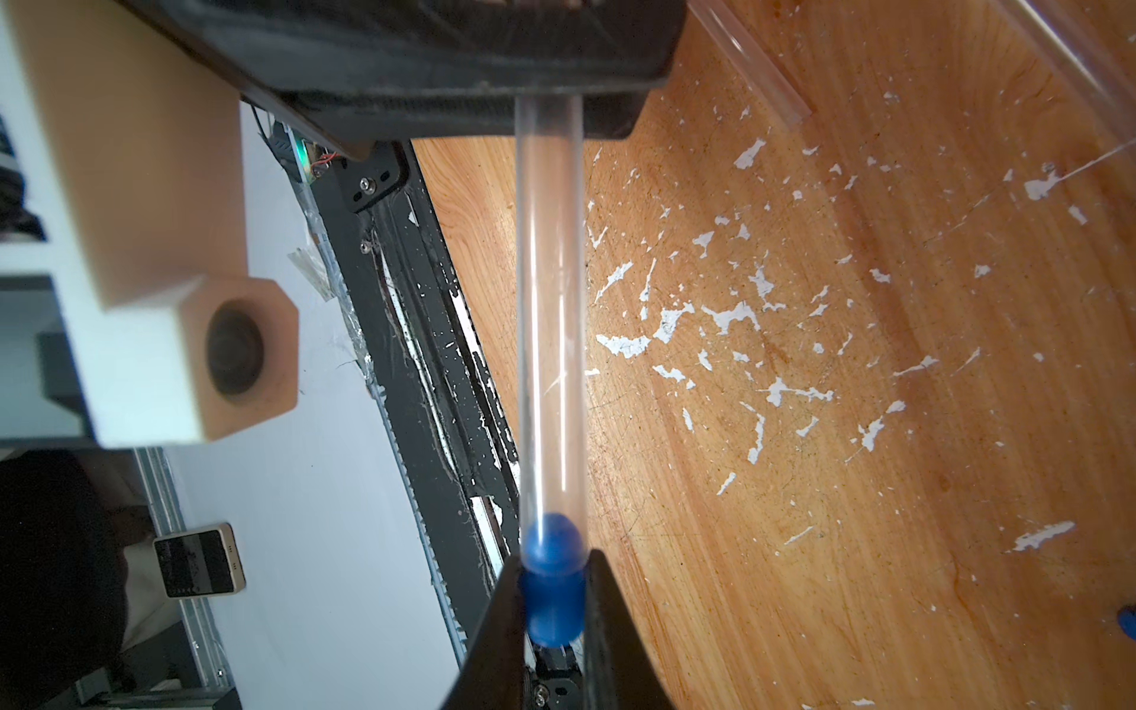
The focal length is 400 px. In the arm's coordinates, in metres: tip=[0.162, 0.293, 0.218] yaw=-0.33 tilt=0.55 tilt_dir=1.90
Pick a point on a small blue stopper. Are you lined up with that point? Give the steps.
Small blue stopper: at (554, 606)
Going straight down, the gripper lands at: (558, 573)
Error right in the picture ≈ 0.005 m
Error up in the picture ≈ 0.002 m
Picture right, in the arm's axes = (cos(yaw), sin(yaw)) = (cos(-0.33), sin(-0.33)) = (0.946, -0.324)
Picture up, in the arm's axes = (-sin(yaw), cos(yaw)) = (0.324, 0.946)
Move = error right × picture right + error up × picture up = 0.005 × (0.946, -0.324) + 0.002 × (0.324, 0.946) = (0.005, 0.000) m
New position = tip + move = (0.162, 0.293) + (0.005, 0.000) = (0.167, 0.293) m
Distance to move = √(0.005² + 0.000²) = 0.005 m
Lined up (within 0.02 m)? 0.005 < 0.02, so yes
